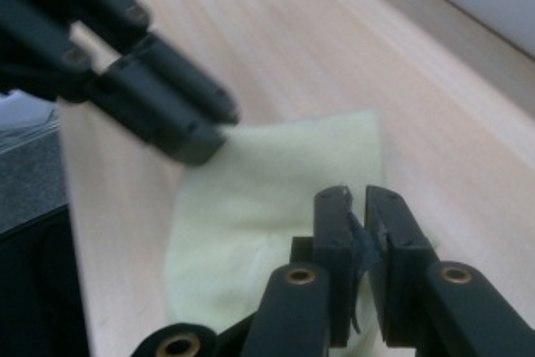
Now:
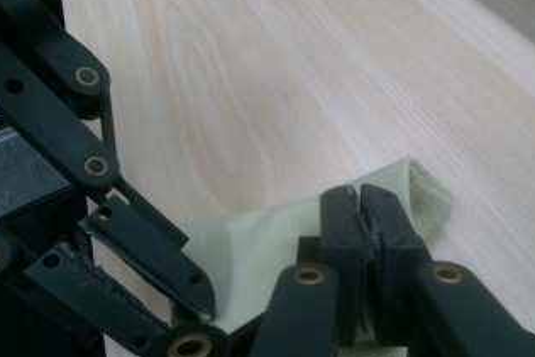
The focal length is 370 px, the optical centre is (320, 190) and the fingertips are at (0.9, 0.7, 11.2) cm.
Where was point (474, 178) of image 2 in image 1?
[436, 205]
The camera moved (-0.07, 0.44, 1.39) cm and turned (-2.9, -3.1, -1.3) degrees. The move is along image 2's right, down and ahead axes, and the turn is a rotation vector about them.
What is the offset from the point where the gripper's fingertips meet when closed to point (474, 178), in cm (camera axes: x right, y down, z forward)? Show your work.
Same point in image 1: (436, 205)
Lens distortion: small
Without the rotation = (436, 205) rotated by (2.9, 3.1, 1.3) degrees = (458, 189)
Disparity in x = 458 - 474 = -16 px
Pixels from centre = 458 - 320 = 138 px
Depth = (focal length * move right - pixels from centre * move ahead) / disparity = (370 * (-0.07) - 138 * 1.39) / (-16) = (-25.9 - 191.82) / (-16) = -217.72 / (-16) = 13.6 cm
Right of the camera = (x - centre x) * depth / focal length = (474 - 320) * 13.6 / 370 = 5.7 cm
Down from the camera = (y - centre y) * depth / focal length = (178 - 190) * 13.6 / 370 = -0.4 cm
Offset = (right, down, depth) - fingertips = (5.7, -0.4, 13.6) - (0.9, 0.7, 11.2) = (4.8, -1.1, 2.4) cm
Between the fingers? no
